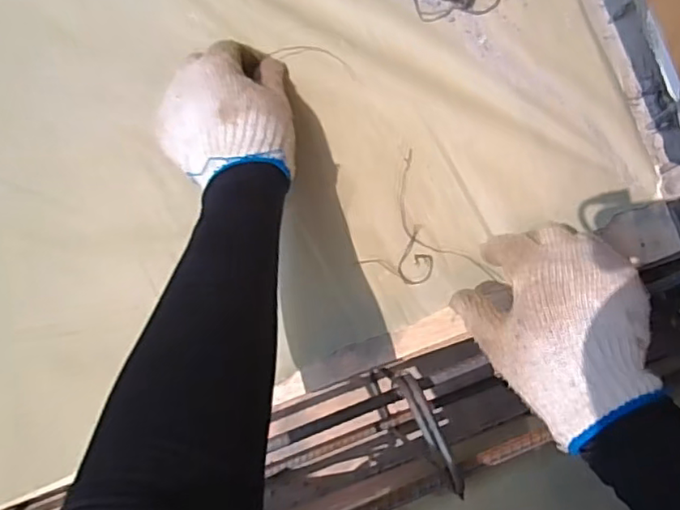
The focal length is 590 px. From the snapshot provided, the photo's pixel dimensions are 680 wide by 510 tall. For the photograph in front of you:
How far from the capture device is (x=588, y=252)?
1.211 ft

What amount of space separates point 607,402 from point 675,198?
30.1 cm

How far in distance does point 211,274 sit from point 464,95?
0.280m

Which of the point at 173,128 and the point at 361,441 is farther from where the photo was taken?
the point at 361,441

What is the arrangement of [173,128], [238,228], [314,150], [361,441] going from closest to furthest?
[238,228]
[173,128]
[314,150]
[361,441]

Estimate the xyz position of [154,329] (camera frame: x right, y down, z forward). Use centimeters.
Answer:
(-10.1, 4.2, 36.3)

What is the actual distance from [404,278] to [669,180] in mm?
274

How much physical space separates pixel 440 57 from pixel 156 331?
345 mm

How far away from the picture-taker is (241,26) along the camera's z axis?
56.4 cm

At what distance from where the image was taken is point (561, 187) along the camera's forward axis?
502 millimetres

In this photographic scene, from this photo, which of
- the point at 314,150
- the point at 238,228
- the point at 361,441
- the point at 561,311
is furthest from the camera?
the point at 361,441

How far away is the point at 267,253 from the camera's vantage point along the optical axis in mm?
423

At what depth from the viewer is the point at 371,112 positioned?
53.5 centimetres

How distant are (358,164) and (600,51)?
0.251m

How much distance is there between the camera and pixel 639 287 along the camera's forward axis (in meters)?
0.366

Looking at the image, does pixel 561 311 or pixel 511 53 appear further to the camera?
pixel 511 53

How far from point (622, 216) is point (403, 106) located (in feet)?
0.732

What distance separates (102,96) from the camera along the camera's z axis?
1.860 ft

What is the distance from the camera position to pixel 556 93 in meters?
0.513

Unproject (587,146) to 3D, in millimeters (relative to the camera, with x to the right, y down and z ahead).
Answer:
(226, -99, 505)

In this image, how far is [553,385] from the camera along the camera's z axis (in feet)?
1.114

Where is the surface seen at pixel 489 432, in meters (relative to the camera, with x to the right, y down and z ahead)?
(0.192, 0.224, 0.734)

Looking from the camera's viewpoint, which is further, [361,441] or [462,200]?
[361,441]
